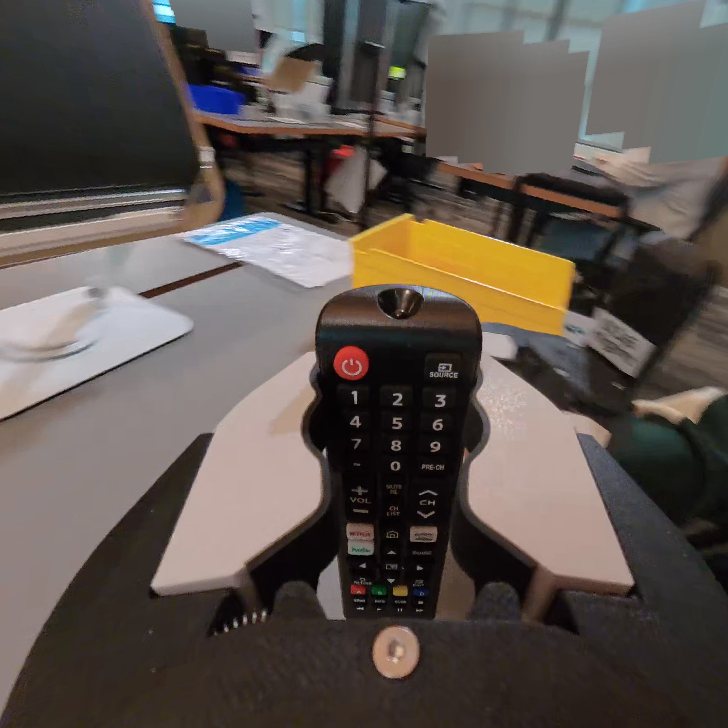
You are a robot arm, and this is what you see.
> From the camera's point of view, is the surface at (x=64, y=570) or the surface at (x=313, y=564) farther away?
surface at (x=64, y=570)
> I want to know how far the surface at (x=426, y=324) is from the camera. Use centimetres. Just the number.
10.2
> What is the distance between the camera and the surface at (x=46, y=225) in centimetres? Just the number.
32.6
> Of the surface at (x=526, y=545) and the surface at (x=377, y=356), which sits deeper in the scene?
surface at (x=377, y=356)
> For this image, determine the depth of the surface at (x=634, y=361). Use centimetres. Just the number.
22.6
